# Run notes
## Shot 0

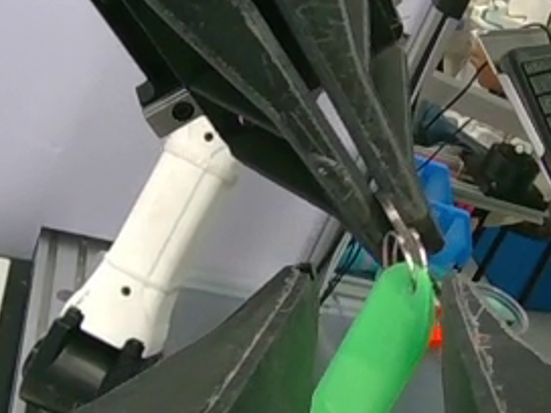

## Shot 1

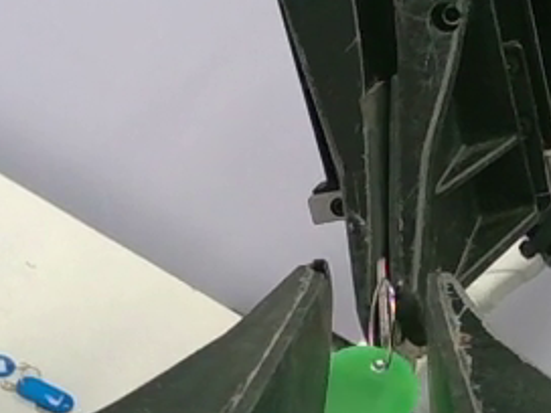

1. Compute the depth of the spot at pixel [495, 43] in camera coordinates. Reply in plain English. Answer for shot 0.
Looking through the camera, the spot at pixel [495, 43] is about 0.678 m away.
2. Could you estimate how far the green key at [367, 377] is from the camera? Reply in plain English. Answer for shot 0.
The range from the camera to the green key at [367, 377] is 0.147 m.
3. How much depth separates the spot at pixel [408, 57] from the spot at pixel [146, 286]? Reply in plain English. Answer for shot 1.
Along the optical axis, the spot at pixel [146, 286] lies beyond the spot at pixel [408, 57] by 0.686 m.
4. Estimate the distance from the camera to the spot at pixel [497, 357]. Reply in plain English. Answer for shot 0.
The image puts the spot at pixel [497, 357] at a depth of 0.096 m.
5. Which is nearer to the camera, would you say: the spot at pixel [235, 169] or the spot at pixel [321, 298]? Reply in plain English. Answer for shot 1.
Comparing how far the spot at pixel [235, 169] and the spot at pixel [321, 298] are from the camera, the nearer is the spot at pixel [321, 298].
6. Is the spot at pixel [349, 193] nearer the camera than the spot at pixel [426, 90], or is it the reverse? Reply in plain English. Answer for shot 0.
In the depth comparison of the spot at pixel [349, 193] and the spot at pixel [426, 90], the closer one is the spot at pixel [349, 193].
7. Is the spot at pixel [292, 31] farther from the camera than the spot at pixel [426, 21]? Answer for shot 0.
No
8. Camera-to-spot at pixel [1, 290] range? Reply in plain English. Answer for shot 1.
The distance from the camera to the spot at pixel [1, 290] comes out to 0.781 m.
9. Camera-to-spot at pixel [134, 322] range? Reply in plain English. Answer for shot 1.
The spot at pixel [134, 322] has a depth from the camera of 0.822 m.
